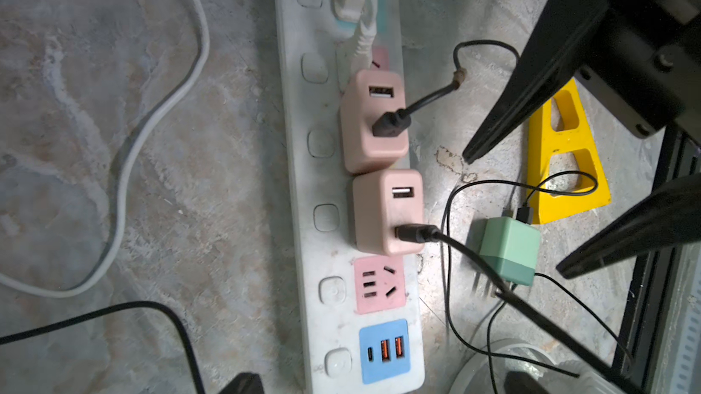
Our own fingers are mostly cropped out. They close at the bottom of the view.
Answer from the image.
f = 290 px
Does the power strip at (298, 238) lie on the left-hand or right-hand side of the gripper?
left
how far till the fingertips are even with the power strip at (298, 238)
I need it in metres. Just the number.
0.083
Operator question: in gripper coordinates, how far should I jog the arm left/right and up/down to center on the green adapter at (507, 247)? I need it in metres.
right by 0.100, then down by 0.031
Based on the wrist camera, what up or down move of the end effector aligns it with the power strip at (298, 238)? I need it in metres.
up by 0.005
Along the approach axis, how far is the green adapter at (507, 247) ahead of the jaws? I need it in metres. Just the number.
0.134
